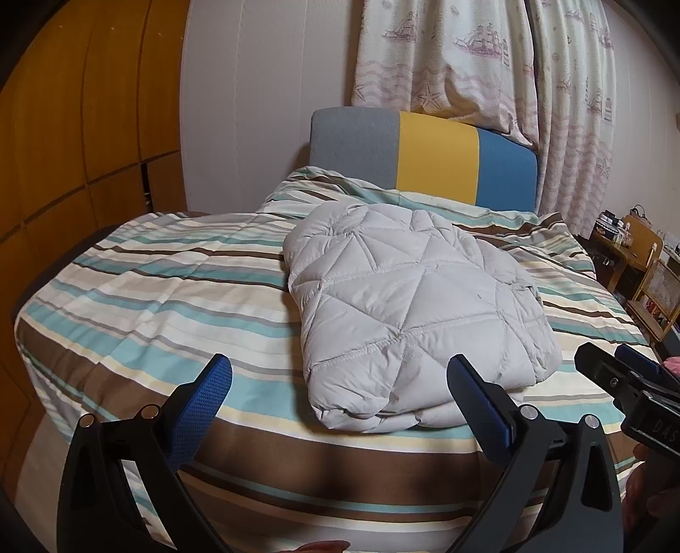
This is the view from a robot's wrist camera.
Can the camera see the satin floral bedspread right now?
no
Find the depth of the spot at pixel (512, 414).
6.4 cm
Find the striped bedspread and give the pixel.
(140, 298)
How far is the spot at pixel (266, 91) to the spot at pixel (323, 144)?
58.9 cm
